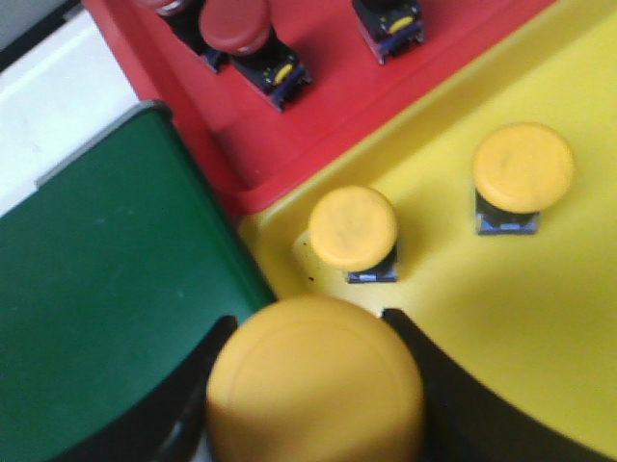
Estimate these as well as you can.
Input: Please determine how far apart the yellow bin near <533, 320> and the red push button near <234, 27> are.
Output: 0.213 m.
